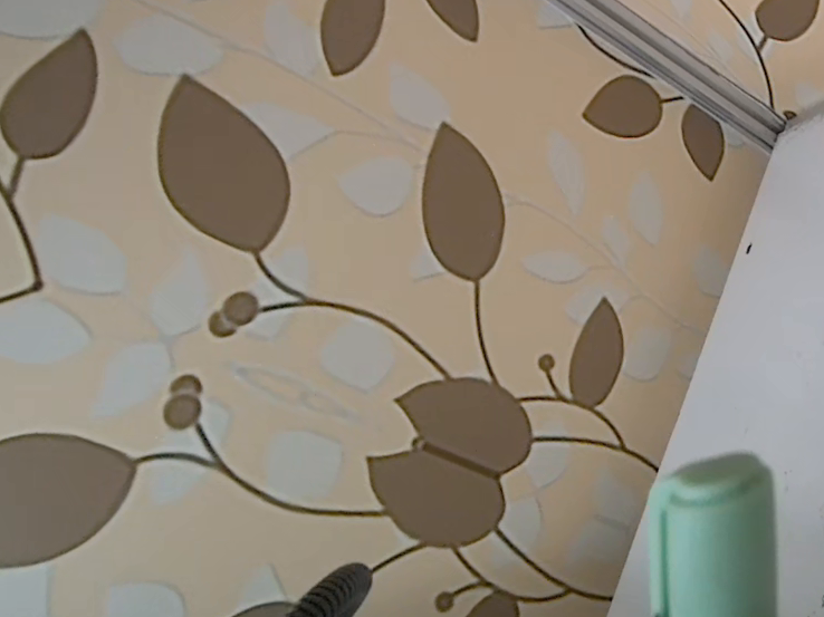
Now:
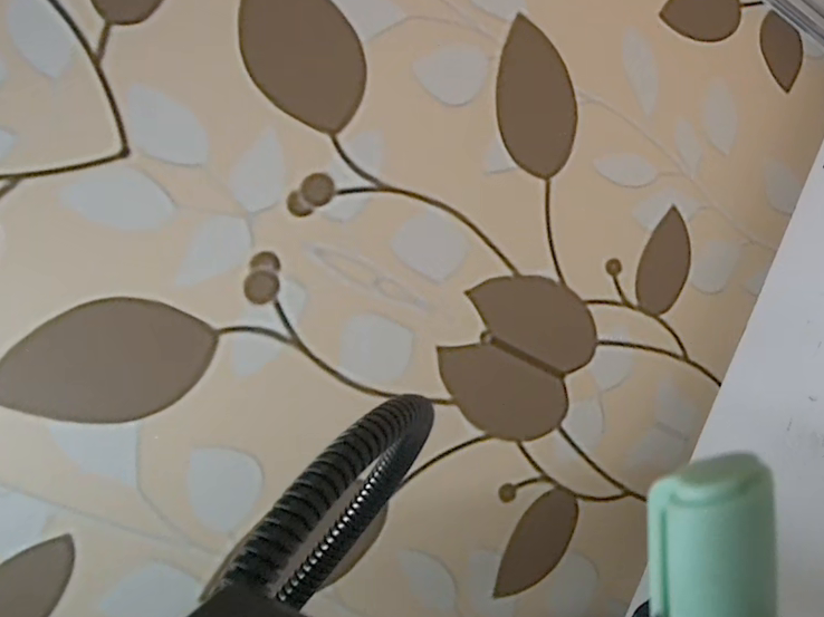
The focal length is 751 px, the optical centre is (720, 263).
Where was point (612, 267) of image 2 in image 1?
[545, 362]
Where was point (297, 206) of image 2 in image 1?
[219, 327]
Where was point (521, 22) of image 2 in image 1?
[446, 131]
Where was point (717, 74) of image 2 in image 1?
[642, 167]
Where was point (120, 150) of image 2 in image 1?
[32, 283]
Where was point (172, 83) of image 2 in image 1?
[88, 212]
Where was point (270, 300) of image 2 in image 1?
[192, 424]
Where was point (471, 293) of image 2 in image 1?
[402, 401]
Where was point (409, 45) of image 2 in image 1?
[333, 159]
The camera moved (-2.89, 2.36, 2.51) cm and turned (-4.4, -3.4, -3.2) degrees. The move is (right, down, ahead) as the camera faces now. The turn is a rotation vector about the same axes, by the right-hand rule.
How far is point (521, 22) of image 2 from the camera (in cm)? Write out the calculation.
In image 1: (446, 131)
Lens distortion: small, but non-square pixels can throw off triangulation
Depth ≈ 75.6 cm
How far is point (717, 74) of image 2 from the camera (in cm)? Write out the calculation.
In image 1: (642, 167)
Lens distortion: small, but non-square pixels can throw off triangulation
Depth ≈ 84.7 cm
